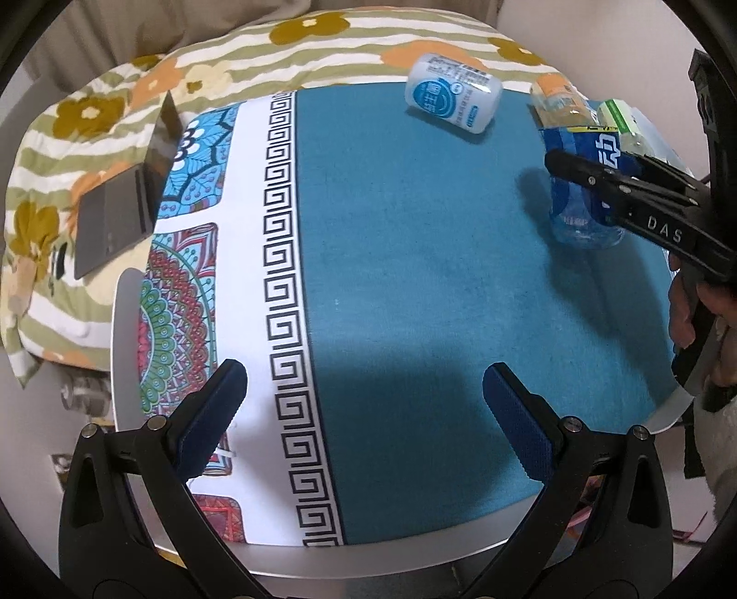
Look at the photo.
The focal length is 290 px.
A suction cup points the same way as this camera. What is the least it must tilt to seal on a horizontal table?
About 16 degrees.

